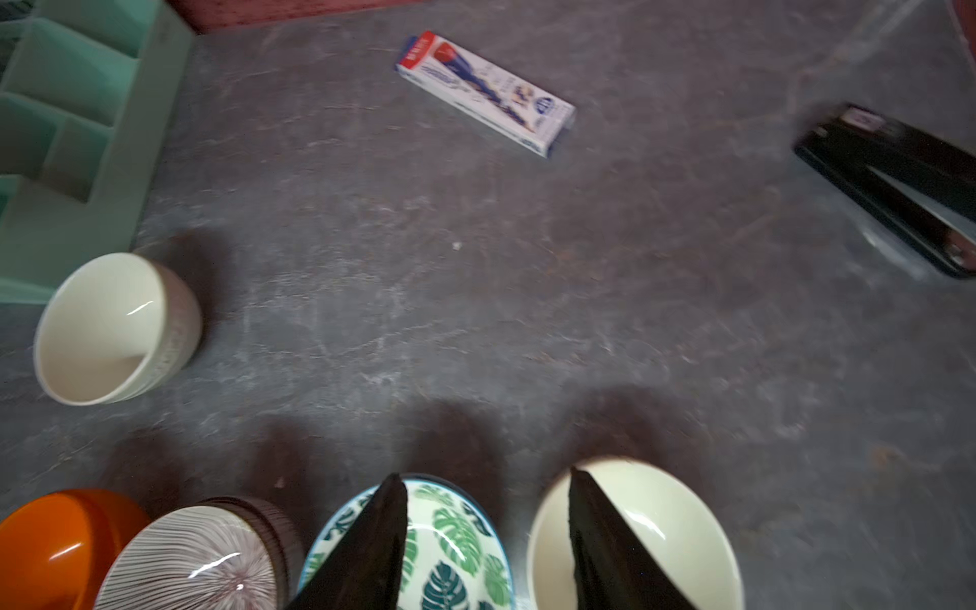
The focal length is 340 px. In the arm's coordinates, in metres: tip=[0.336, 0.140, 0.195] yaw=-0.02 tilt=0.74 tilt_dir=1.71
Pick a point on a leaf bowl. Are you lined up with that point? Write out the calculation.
Leaf bowl: at (455, 575)
Where the gripper would land if lowered vertically: (517, 433)
Error right in the image ≈ -0.043 m
Error up in the image ≈ -0.085 m
Image right, in the arm's axes = (cos(yaw), sin(yaw)) = (cos(-0.02), sin(-0.02)) = (1.000, -0.020)
Image up, in the arm's axes = (-sin(yaw), cos(yaw)) = (0.020, 1.000)
Move = error right × image right + error up × image up = -0.043 × (1.000, -0.020) + (-0.085) × (0.020, 1.000) = (-0.045, -0.084) m
Target = tip + move = (0.336, 0.140) + (-0.045, -0.084) = (0.291, 0.056) m
Distance to move = √((-0.045)² + (-0.084)²) = 0.095 m
Lined up (within 0.02 m)? 0.095 ≥ 0.02, so no
